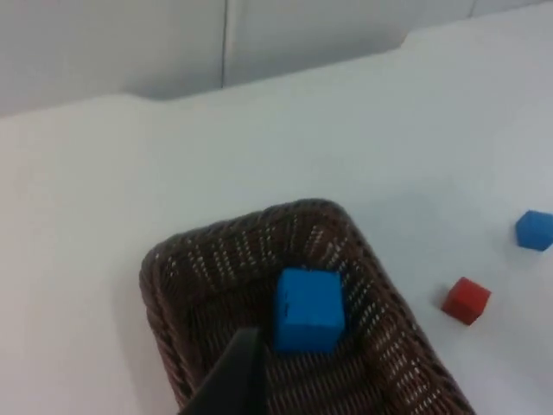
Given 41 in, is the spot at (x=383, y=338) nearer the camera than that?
Yes.
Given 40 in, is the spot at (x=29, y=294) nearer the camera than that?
Yes.
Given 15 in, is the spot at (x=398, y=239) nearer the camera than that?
No.
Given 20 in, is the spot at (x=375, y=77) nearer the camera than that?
No.
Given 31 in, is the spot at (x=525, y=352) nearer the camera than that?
Yes.
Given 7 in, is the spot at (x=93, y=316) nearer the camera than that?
No.
